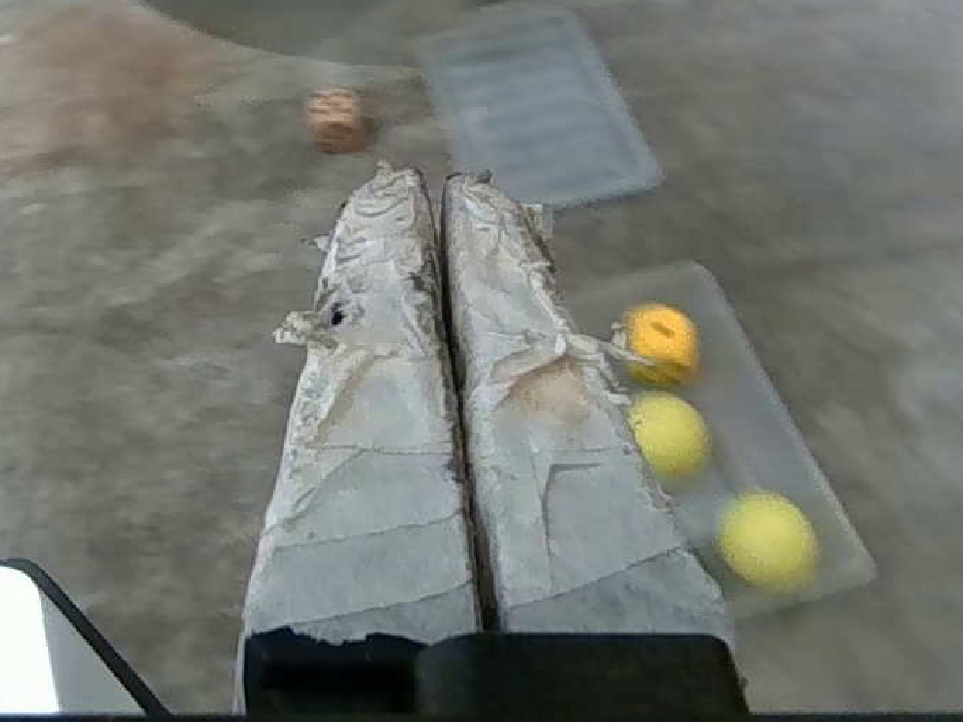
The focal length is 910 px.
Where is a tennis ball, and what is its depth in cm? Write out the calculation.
Position in the image: (768, 546)
Endpoints: (737, 575), (800, 512)
Span in the image = √((800 − 737)² + (575 − 512)²) = 89 px
Physical span ≈ 6.4 cm
Distance = focal length × physical span / span in the image = 910 × 6.4 / 89 = 65.4 cm
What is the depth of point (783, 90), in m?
0.964
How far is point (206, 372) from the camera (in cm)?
83.1
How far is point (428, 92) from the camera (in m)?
1.007
